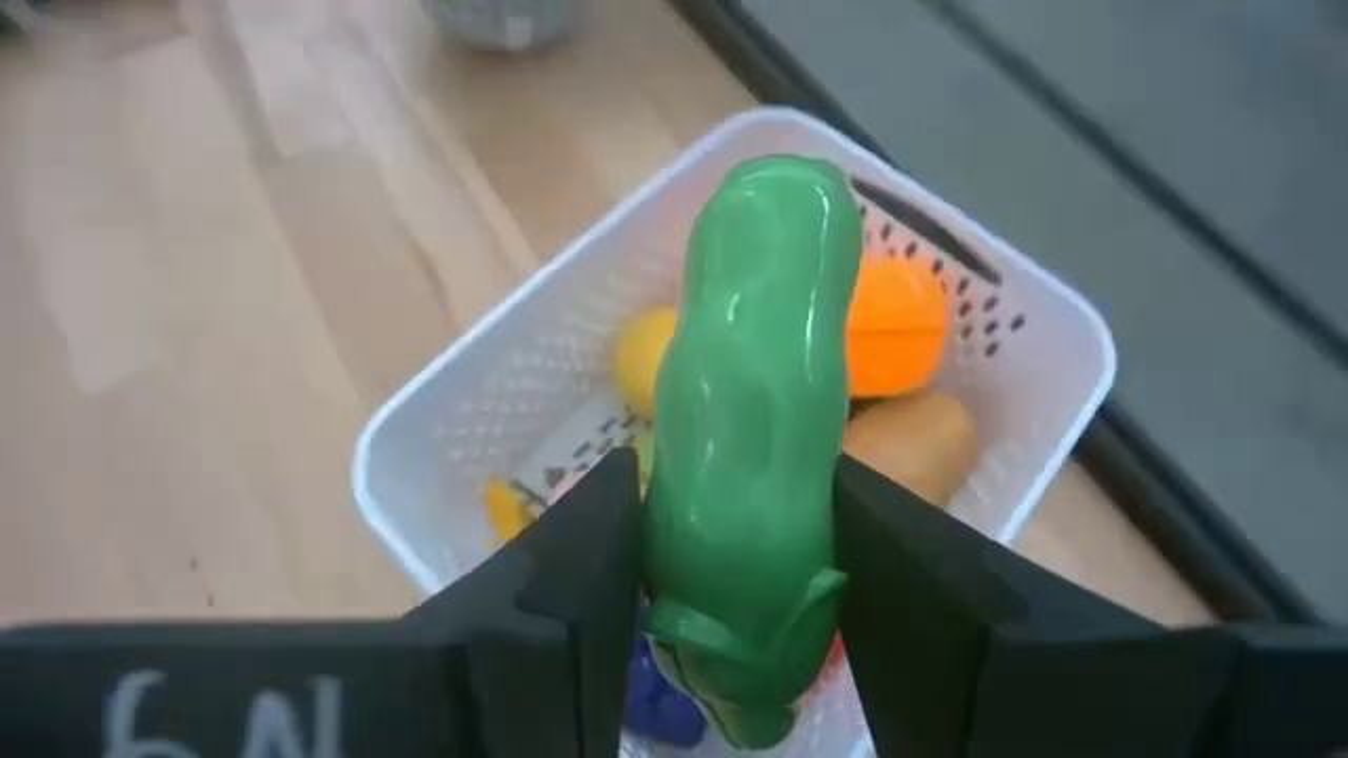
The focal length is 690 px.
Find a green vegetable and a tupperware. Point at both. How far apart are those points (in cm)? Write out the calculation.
Green vegetable: at (750, 422), depth: about 9.2 cm
Tupperware: at (1035, 401), depth: about 23.3 cm
Difference in the image plane: about 11.4 cm
Depth difference = 23.3 - 9.2 = 14.1 cm
Straight-line distance = sqrt(difference in the image plane^2 + depth difference^2) = sqrt(11.4^2 + 14.1^2) = 18.1 cm
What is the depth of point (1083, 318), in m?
0.216
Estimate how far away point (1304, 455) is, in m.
1.052
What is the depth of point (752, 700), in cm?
9.6
